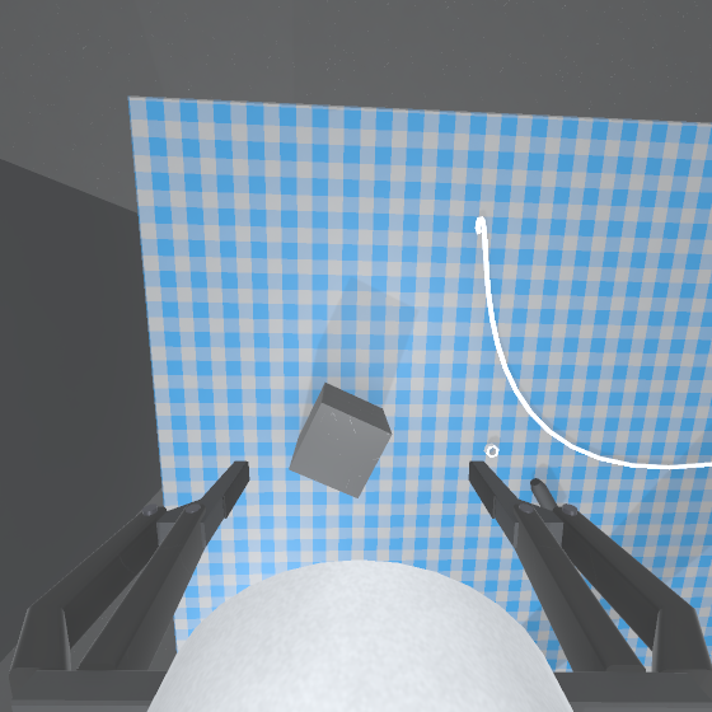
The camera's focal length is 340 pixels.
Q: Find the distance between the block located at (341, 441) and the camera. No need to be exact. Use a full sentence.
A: The estimated depth of the block located at (341, 441) from the camera is 23 cm.
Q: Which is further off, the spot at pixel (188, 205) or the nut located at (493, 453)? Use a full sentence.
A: In terms of distance to the camera, between the spot at pixel (188, 205) and the nut located at (493, 453) the larger belongs to the nut located at (493, 453).
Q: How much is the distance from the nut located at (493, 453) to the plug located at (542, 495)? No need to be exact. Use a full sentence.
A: As the crow flies, the nut located at (493, 453) to the plug located at (542, 495) is 5 cm.
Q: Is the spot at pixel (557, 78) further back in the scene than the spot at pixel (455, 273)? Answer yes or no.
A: yes
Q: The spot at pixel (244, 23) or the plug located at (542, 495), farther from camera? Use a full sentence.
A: Looking at the spot at pixel (244, 23) and the plug located at (542, 495), the one further back is the spot at pixel (244, 23).
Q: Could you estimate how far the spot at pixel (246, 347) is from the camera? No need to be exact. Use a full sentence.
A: The range from the camera to the spot at pixel (246, 347) is 27 cm.
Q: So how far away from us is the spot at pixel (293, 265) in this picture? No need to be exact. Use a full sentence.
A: The spot at pixel (293, 265) is at a depth of 26 cm.
